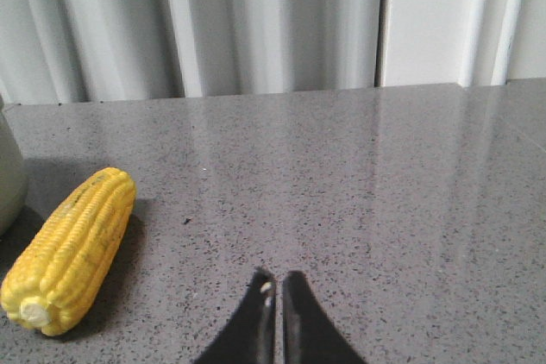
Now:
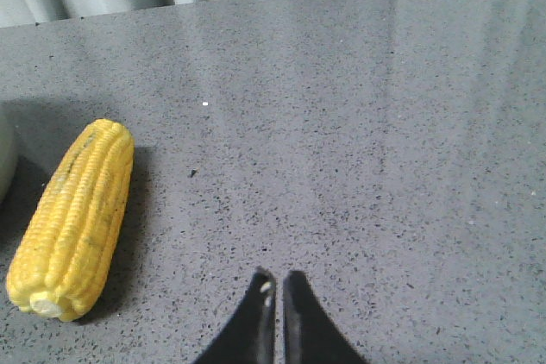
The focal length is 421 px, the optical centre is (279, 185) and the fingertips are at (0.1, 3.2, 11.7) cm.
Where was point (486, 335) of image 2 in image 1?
out of view
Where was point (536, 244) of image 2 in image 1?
[499, 290]
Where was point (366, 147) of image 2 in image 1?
[347, 208]
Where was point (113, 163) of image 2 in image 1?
[116, 200]
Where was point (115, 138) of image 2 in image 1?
[120, 182]
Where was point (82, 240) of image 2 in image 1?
[79, 255]
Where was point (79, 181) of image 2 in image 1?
[84, 209]
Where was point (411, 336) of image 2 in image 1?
[383, 363]
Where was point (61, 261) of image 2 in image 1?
[58, 268]
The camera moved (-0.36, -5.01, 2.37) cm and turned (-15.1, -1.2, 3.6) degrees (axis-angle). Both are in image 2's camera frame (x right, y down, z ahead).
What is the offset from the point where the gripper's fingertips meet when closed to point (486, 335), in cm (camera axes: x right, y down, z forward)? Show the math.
Same point in image 1: out of view, so can't triangulate
Depth ≈ 21.9 cm
Right of the camera = (x − centre x) × depth ÷ focal length = (486 − 279) × 21.9 ÷ 421 = 10.8 cm
Down from the camera = (y − centre y) × depth ÷ focal length = (335 − 185) × 21.9 ÷ 421 = 7.8 cm
Offset = (right, down, depth) − fingertips = (10.8, 7.8, 21.9) − (0.1, 3.2, 11.7) = (10.7, 4.6, 10.2) cm
Between the fingers? no
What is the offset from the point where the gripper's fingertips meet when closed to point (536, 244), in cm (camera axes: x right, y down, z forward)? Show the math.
Same point in image 1: (499, 290)
Lens distortion: small
Corrected for the turn = (499, 290) rotated by (15.1, 1.2, -3.6) degrees = (507, 164)
Disparity in y = 164 − 244 = -80 px
Pixels from centre = 164 − 185 = -21 px
Depth = (focal length × move down − pixels from centre × move ahead) ÷ disparity = (421 × (-5.01) − (-21) × 2.37) ÷ (-80) = (-2109.21 − (-49.77)) ÷ (-80) = -2059.44 ÷ (-80) = 25.7 cm
Right of the camera ≈ 15.4 cm
Down from the camera ≈ 3.6 cm
Offset = (right, down, depth) − fingertips = (15.4, 3.6, 25.7) − (0.1, 3.2, 11.7) = (15.3, 0.4, 14.0) cm
Between the fingers? no
